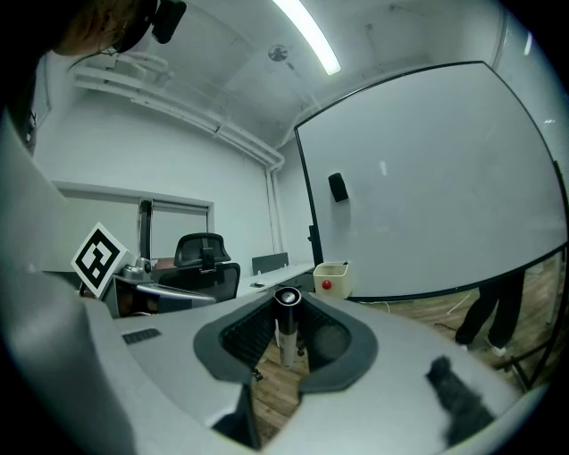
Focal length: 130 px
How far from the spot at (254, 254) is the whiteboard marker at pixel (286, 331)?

204 centimetres

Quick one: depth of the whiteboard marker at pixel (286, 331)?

10 centimetres

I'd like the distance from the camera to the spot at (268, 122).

240 centimetres

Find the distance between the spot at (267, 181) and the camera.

269 centimetres

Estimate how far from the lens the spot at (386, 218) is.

39 centimetres

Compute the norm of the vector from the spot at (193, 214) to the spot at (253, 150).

150 centimetres

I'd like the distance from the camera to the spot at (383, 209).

40 centimetres

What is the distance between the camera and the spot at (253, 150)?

221 centimetres

